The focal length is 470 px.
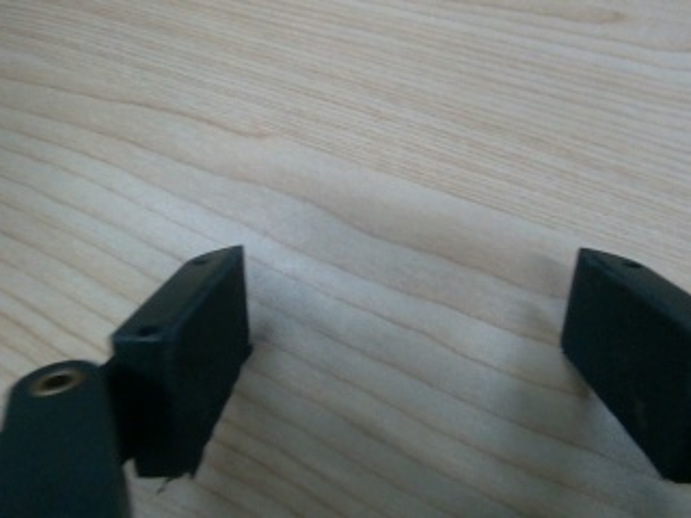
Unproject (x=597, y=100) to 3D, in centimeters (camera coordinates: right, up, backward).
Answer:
(7.5, 4.7, -13.7)

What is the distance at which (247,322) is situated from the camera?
10.3 centimetres

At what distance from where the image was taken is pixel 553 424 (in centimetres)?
9.4

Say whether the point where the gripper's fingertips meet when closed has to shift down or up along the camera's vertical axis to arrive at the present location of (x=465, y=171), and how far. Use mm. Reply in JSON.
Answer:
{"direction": "up", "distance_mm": 30}

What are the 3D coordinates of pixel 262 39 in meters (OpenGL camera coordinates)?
(-0.027, 0.072, -0.155)

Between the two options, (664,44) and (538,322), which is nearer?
(538,322)

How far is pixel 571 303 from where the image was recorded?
0.088 meters

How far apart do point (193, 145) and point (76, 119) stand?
38mm

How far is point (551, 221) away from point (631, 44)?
0.261ft

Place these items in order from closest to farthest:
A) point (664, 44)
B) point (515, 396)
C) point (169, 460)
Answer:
point (169, 460) < point (515, 396) < point (664, 44)

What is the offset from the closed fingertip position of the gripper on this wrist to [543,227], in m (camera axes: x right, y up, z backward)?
(0.037, 0.014, -0.005)

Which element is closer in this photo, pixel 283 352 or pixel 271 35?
pixel 283 352

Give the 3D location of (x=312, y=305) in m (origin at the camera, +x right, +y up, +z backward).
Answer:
(-0.008, -0.011, -0.109)

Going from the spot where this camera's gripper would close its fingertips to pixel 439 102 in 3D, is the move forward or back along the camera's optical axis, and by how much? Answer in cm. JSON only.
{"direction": "forward", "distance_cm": 2.7}

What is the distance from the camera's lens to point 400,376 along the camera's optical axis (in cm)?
10.0

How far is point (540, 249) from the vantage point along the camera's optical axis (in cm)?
11.4

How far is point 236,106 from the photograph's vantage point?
14.1cm

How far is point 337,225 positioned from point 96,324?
0.199 ft

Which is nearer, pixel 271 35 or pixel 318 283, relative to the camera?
pixel 318 283

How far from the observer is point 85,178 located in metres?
0.129

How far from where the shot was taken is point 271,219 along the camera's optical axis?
0.121 metres

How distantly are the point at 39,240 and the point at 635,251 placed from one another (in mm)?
148

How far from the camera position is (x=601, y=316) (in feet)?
0.260

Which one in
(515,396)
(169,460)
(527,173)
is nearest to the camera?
(169,460)

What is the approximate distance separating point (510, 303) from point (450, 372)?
22mm

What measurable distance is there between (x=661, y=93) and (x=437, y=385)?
11.5 cm

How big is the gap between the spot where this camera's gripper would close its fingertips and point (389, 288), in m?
0.003
